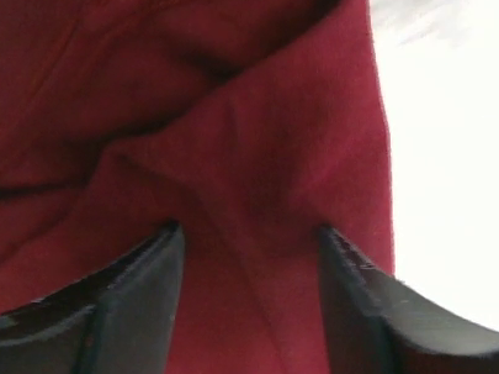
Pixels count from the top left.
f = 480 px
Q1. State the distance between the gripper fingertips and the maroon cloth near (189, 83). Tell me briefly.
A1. The maroon cloth near (189, 83) sits 5.0 centimetres from the gripper's fingertips.

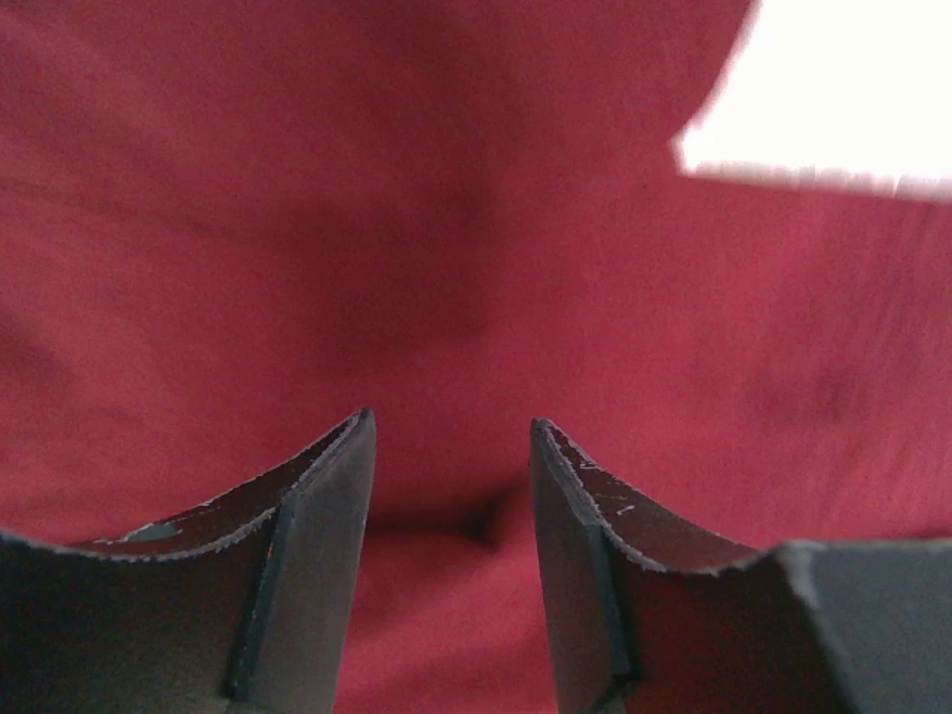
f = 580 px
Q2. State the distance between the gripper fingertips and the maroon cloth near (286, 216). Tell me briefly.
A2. The maroon cloth near (286, 216) sits 7.4 centimetres from the gripper's fingertips.

